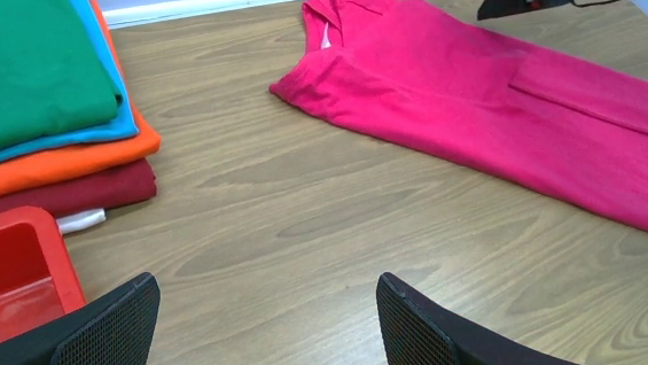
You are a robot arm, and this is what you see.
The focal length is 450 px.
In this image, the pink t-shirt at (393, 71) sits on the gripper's right.
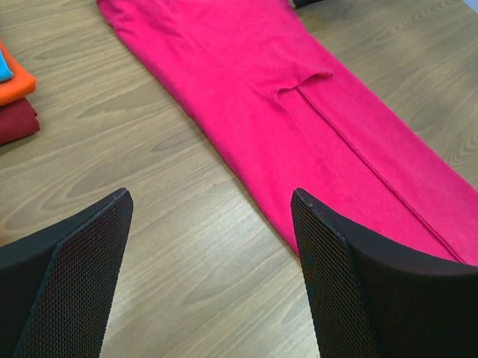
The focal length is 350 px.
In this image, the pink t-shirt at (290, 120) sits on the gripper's right.
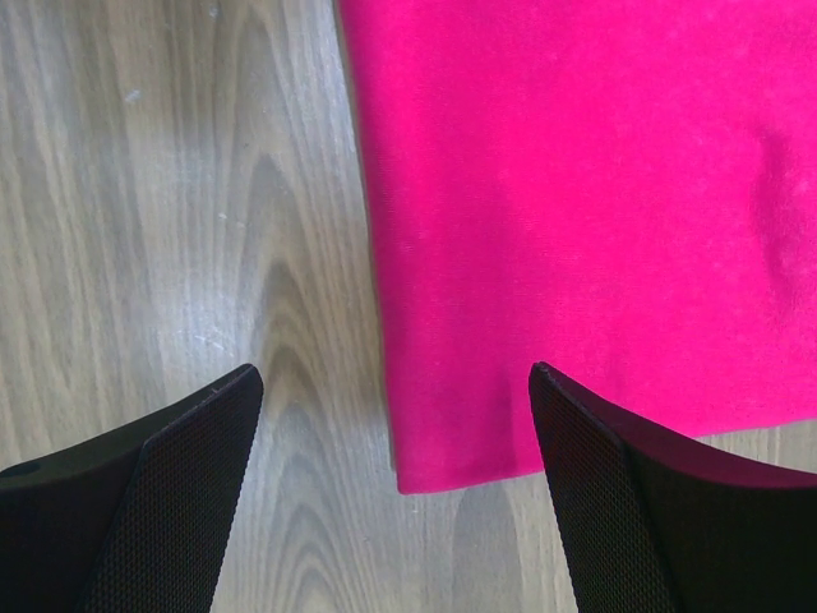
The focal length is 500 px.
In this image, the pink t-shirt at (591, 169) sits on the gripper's right.
